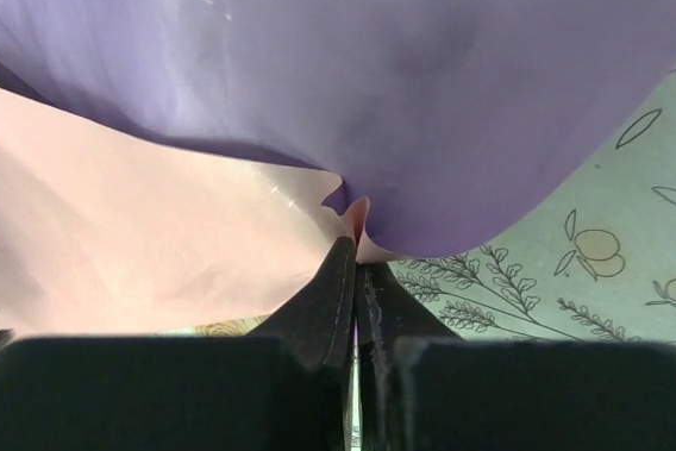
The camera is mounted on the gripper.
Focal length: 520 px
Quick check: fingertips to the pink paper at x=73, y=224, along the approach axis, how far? About 1.7 inches
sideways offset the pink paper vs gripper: Left 4.6 inches
